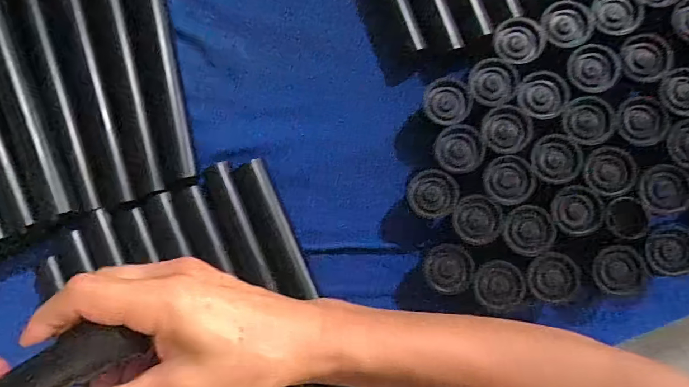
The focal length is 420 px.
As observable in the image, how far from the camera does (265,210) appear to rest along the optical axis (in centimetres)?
31.9

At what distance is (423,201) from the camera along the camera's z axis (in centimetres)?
30.2

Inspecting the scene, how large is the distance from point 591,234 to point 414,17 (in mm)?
206

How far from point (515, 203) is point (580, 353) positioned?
10.3 centimetres

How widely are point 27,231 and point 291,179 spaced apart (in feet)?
0.68

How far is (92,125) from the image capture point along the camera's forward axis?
0.33 m

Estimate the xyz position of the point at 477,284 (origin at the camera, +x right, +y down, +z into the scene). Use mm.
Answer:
(93, 64, 293)

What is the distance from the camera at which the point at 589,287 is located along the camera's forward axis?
0.947 feet

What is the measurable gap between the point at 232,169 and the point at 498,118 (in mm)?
203

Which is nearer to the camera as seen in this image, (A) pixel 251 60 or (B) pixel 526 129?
(B) pixel 526 129

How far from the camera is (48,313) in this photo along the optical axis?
0.664ft

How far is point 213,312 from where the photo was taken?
0.21 m

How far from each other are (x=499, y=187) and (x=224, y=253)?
0.689 ft

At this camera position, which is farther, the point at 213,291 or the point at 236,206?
the point at 236,206

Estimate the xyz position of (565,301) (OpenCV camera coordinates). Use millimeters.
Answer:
(150, 73, 287)

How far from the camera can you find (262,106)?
0.36 meters

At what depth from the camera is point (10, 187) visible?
12.12 inches

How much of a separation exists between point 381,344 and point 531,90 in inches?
8.13

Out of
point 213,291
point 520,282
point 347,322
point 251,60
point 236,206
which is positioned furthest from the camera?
point 251,60

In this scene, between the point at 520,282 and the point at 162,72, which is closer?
the point at 520,282

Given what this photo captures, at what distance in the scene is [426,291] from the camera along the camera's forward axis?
0.977 feet

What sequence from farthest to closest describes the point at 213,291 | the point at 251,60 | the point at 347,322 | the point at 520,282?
the point at 251,60 → the point at 520,282 → the point at 347,322 → the point at 213,291

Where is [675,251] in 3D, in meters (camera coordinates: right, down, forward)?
(0.219, 0.038, 0.281)
